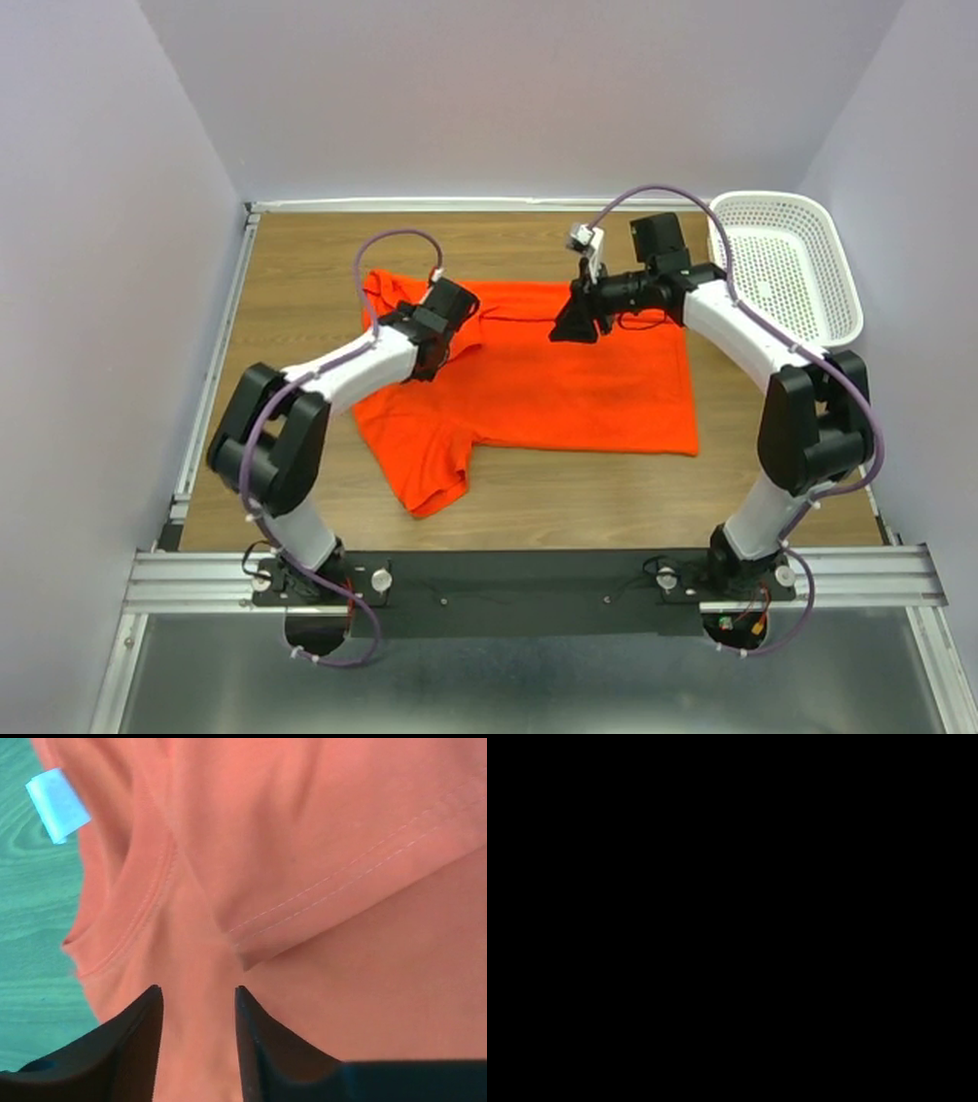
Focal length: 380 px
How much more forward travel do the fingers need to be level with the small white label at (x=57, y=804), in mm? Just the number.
69
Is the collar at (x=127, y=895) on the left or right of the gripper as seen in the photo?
left
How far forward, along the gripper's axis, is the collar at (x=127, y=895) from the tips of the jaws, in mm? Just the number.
57
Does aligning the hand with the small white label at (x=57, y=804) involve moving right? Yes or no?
No
